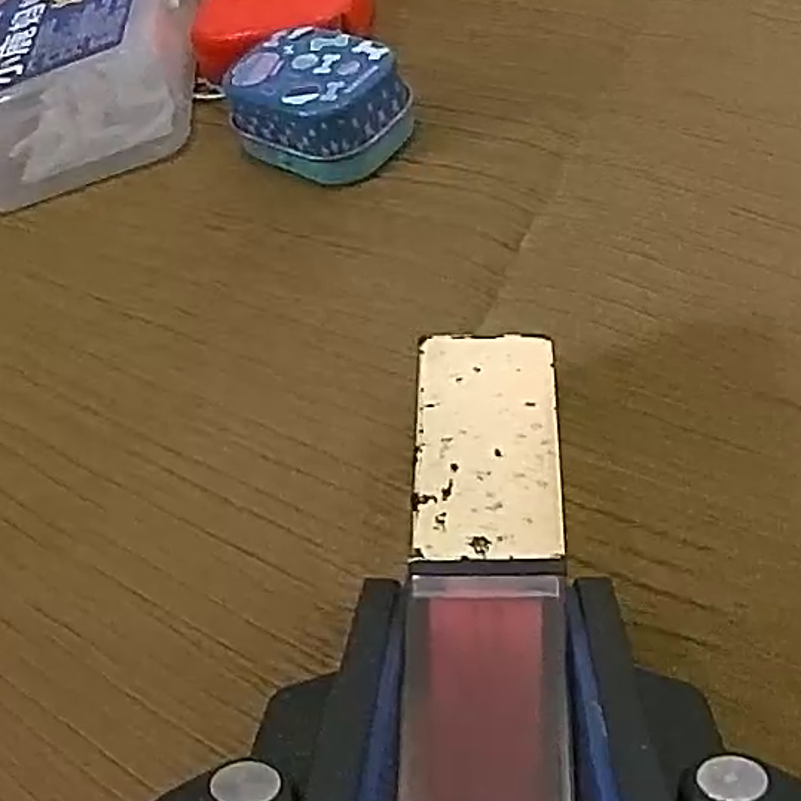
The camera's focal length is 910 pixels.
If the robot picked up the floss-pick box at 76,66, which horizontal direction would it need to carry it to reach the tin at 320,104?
Right
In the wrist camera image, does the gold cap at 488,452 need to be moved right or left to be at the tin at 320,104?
Left
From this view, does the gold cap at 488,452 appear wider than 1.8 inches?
No
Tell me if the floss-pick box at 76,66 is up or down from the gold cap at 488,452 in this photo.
Up
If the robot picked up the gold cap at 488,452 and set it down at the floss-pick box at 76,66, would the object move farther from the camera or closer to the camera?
Farther
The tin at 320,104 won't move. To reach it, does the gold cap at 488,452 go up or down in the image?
Up
